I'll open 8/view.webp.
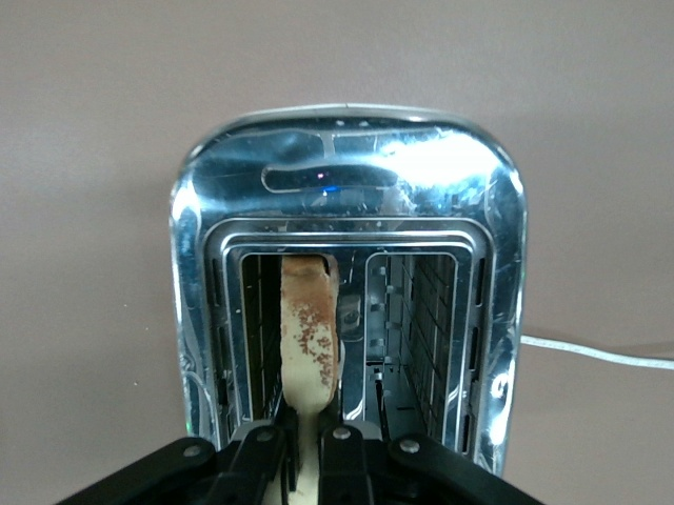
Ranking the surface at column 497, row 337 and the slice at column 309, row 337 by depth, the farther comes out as the surface at column 497, row 337.
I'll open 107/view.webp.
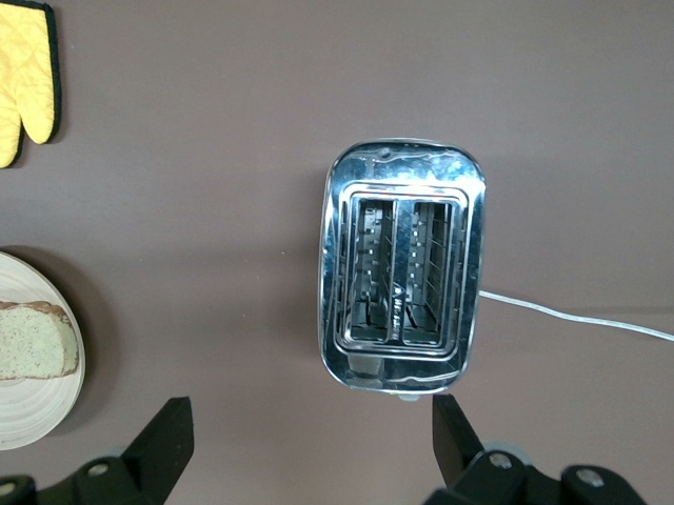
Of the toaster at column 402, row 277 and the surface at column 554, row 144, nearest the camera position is the toaster at column 402, row 277.
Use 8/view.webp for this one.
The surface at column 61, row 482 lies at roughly 41.7 cm from the camera.
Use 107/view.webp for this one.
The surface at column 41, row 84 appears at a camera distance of 54.6 cm.
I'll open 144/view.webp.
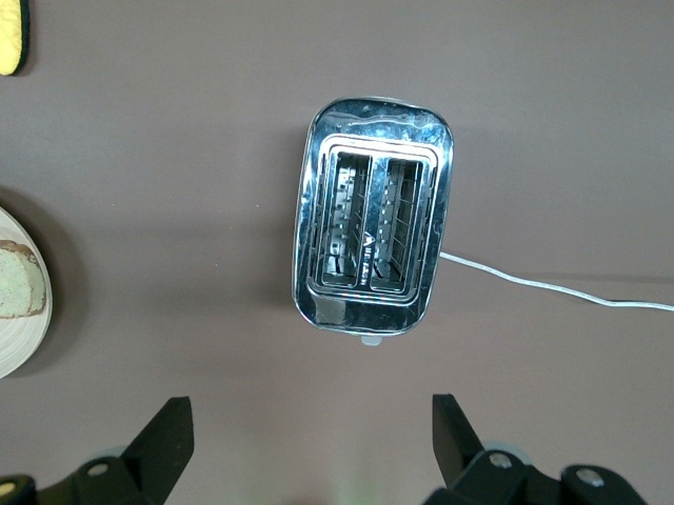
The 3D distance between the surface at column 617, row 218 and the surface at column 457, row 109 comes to 29.6 cm.
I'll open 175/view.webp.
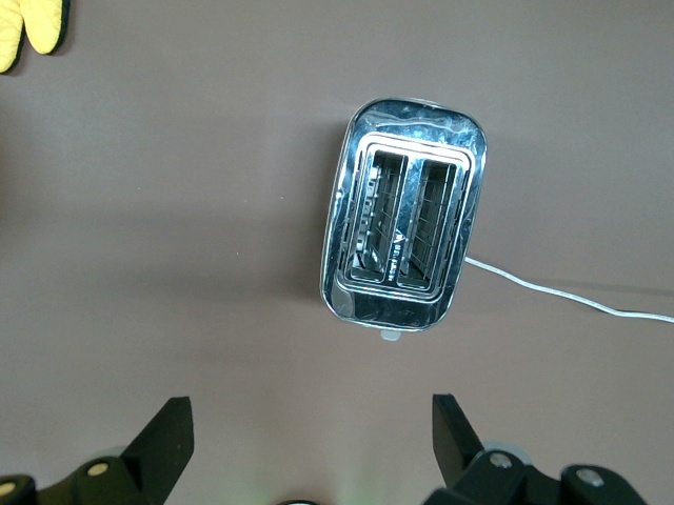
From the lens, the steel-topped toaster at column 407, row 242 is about 44.7 cm away.
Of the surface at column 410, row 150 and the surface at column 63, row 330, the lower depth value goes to the surface at column 410, row 150.
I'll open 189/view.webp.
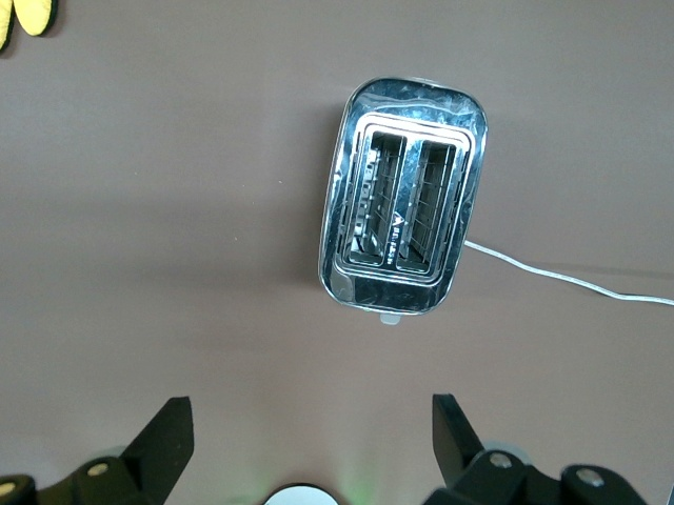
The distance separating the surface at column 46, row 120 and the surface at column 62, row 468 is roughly 58.1 cm.
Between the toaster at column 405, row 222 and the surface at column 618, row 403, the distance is 56.6 cm.
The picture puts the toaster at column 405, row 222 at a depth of 43.9 cm.
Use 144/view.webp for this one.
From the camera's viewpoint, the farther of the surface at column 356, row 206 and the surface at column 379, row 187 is the surface at column 356, row 206.
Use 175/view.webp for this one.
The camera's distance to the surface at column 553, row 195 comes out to 61.3 cm.
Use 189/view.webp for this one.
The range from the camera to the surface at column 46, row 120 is 57.0 cm.
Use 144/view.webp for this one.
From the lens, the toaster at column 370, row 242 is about 43.0 cm away.
